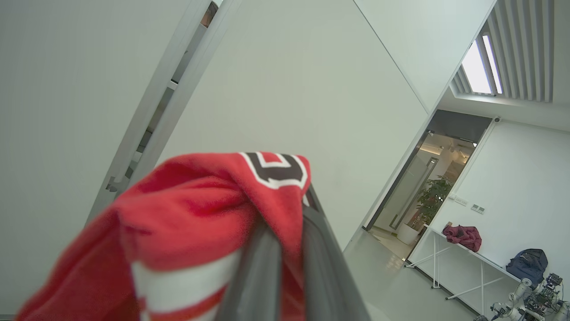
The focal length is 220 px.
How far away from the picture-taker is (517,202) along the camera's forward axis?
2733 mm

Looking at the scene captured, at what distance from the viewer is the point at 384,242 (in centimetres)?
405.5

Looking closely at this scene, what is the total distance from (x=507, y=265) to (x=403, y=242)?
1.952 m

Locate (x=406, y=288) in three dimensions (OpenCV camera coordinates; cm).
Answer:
(156.0, 164.1, 273.5)

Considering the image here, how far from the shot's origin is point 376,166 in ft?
3.310

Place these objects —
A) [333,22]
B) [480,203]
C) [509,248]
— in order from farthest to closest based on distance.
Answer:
[480,203] → [509,248] → [333,22]

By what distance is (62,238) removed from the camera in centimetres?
50.5

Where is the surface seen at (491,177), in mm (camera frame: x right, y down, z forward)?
(2976, 253, 3042)

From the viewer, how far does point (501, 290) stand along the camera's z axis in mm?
2597

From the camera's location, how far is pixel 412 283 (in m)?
2.935

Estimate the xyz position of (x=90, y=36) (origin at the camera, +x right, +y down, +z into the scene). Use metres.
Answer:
(-0.373, -0.237, 0.404)

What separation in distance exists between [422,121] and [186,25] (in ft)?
3.468

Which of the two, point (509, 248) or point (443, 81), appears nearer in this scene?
point (443, 81)

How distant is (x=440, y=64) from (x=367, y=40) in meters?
0.485

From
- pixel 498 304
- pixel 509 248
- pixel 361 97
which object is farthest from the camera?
pixel 509 248

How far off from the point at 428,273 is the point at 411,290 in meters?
0.808

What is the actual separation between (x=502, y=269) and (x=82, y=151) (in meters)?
4.069

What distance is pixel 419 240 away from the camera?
3.489 metres

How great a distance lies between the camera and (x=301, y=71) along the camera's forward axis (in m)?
0.643

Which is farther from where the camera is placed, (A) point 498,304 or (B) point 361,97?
(A) point 498,304

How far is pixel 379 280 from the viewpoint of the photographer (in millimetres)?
2617

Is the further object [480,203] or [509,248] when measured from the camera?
[480,203]

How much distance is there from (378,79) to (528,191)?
344.6 centimetres
